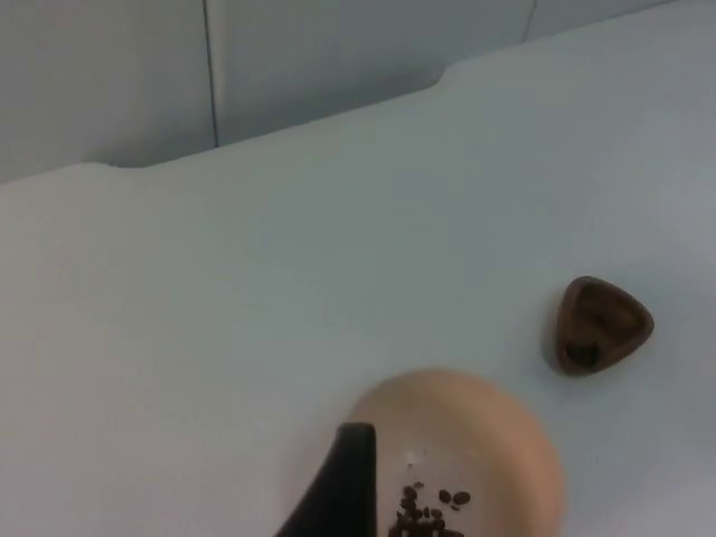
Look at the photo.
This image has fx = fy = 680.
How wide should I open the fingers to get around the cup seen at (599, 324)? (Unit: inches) 2.7 inches.
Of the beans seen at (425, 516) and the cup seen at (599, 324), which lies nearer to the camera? The beans.
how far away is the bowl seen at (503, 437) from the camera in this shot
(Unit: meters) 0.475 meters.
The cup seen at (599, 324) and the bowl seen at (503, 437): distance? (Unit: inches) 6.7 inches.
